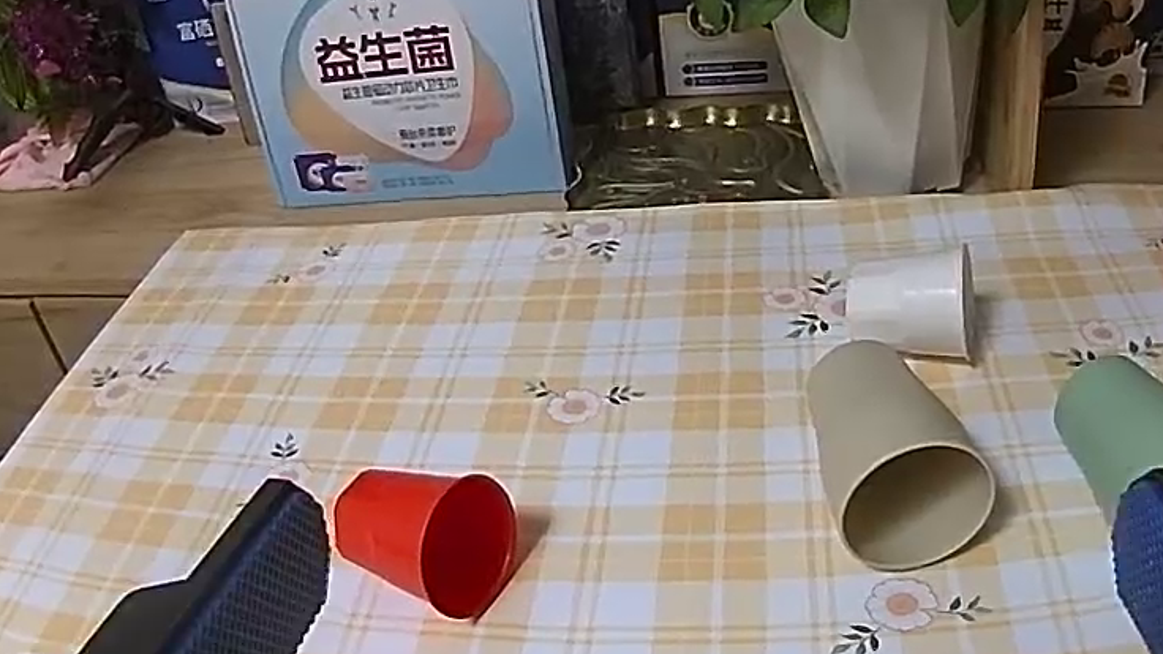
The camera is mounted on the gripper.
[request] Looking at the picture, would you say the red cup located at <446, 537> is left or right of the green cup located at <1121, 424>?
1) left 2) right
[reply] 1
[request] If the robot picked up the green cup located at <1121, 424>, would it need to carry it left or right to reach the beige cup located at <910, 495>?
1) right 2) left
[reply] 2
[request] To reach where the boxed product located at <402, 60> sits, must the beige cup located at <910, 495> move closer to the camera or farther from the camera?
1) closer 2) farther
[reply] 2
